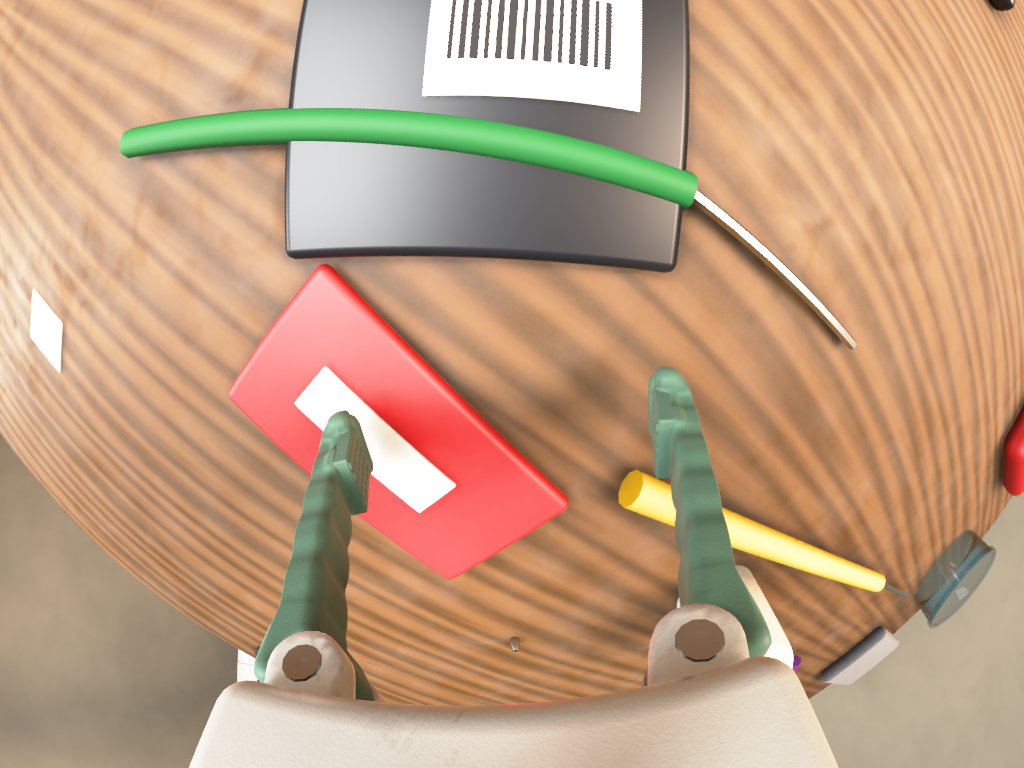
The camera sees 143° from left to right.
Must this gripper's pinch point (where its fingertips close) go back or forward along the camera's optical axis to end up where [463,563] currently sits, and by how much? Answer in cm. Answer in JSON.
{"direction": "forward", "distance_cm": 5.7}

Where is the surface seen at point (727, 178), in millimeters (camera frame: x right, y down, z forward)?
(102, -98, 159)

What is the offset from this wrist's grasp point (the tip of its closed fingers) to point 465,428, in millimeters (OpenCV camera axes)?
(-19, 5, 20)

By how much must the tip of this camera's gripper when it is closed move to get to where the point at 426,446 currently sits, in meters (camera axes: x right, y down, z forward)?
(-0.039, 0.015, 0.023)

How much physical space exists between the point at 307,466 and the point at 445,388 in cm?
9.4

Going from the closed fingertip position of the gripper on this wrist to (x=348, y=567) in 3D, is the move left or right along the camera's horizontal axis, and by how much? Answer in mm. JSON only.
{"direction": "left", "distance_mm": 48}

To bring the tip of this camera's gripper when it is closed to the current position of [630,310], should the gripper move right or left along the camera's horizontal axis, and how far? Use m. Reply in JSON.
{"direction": "right", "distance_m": 0.059}

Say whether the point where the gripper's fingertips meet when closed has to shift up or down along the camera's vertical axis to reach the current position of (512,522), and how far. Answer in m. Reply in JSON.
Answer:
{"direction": "down", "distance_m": 0.061}

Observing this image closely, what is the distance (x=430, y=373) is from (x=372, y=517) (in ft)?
0.320

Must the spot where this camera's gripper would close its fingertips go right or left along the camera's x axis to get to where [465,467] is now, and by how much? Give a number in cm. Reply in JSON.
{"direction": "left", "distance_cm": 2.0}

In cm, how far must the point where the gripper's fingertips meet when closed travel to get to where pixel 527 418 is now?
3.2

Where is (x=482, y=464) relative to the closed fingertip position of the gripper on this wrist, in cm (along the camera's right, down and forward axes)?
(-1.1, 2.4, 2.8)

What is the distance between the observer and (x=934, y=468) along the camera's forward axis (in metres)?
0.240

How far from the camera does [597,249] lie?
0.163 metres

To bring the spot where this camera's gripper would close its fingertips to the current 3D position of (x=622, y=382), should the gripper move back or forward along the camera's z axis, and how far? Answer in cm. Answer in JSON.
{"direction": "forward", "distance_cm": 2.3}

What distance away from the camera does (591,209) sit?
15.7cm

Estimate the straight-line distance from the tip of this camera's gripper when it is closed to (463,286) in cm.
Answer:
6.3

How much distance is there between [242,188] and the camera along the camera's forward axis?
156 millimetres

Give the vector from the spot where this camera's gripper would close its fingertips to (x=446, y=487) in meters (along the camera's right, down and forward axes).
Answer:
(-0.031, 0.037, 0.031)

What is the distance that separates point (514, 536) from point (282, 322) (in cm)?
16.9
